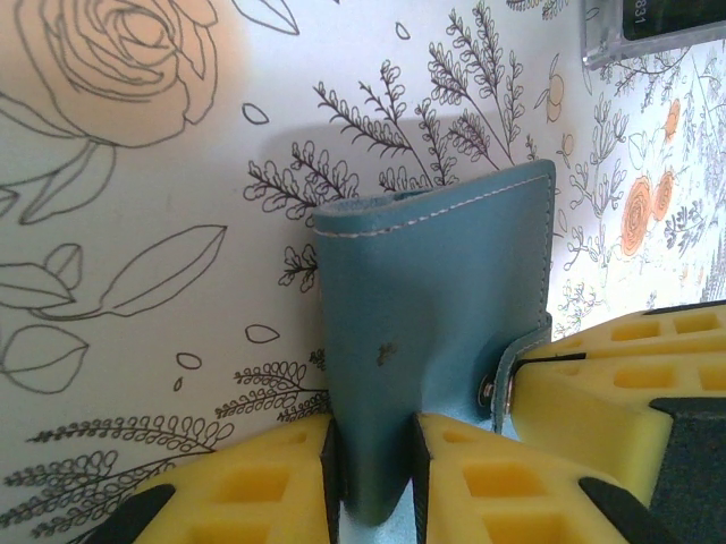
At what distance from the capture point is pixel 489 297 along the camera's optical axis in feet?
0.320

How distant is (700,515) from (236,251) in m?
0.084

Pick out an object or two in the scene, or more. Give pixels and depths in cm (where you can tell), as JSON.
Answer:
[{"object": "clear-edged dark box", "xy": [658, 27]}, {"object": "strap", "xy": [524, 346], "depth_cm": 11.2}, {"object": "wallet", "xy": [437, 307], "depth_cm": 8.5}]

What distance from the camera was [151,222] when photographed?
0.205 ft

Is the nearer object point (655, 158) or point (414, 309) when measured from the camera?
point (414, 309)

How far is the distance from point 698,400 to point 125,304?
88 millimetres

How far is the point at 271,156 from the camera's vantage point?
2.88 inches

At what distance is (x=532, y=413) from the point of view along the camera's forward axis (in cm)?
9.9

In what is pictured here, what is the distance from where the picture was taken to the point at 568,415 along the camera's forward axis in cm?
8.6

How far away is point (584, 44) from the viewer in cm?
14.0

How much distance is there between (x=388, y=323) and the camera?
0.076 m

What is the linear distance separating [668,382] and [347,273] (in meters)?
0.062

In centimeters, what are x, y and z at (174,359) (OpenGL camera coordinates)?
(-3.0, -1.4, -6.9)

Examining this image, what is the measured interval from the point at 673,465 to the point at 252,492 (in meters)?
0.066

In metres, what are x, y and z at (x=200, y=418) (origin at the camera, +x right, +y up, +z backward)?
(-0.028, -0.024, -0.074)

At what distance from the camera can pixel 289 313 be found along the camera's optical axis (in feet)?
0.269

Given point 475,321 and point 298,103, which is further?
point 475,321

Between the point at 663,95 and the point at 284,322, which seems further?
the point at 663,95
